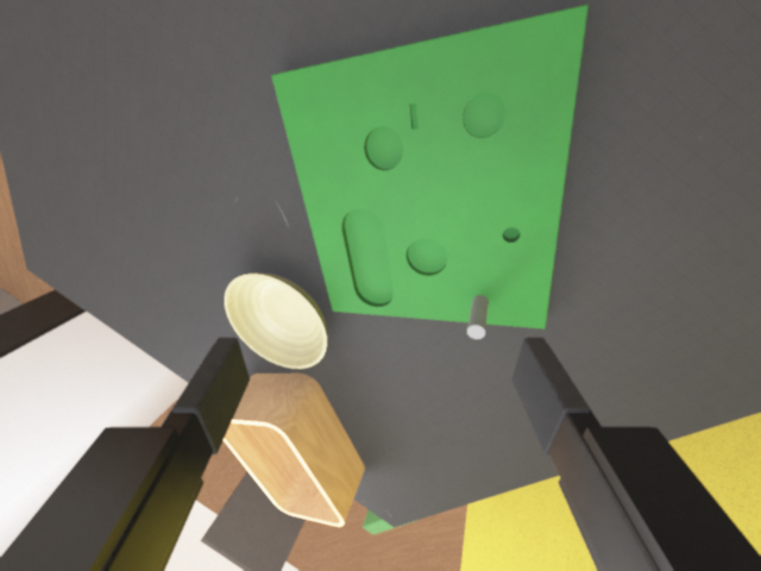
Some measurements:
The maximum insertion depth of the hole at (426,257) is 0.5cm.
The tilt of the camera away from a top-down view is 37°.
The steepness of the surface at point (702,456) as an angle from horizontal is 90°.
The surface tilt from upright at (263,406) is 0°.
